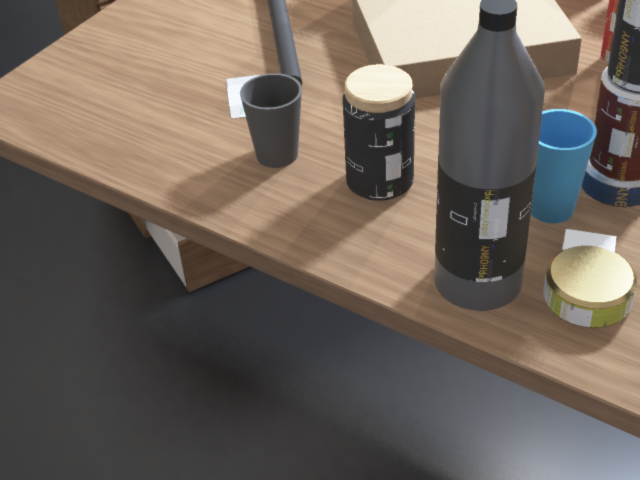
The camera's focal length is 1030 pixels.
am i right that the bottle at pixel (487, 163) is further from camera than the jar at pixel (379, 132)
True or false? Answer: false
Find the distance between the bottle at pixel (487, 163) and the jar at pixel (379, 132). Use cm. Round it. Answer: ~20 centimetres
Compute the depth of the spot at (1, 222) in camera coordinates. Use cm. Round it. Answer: Its depth is about 244 centimetres.
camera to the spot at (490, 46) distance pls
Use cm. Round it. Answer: 83 centimetres or so.
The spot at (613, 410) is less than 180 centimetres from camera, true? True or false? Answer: true
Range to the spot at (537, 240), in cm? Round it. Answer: Roughly 107 centimetres from the viewpoint.
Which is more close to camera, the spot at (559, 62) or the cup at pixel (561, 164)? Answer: The cup at pixel (561, 164).
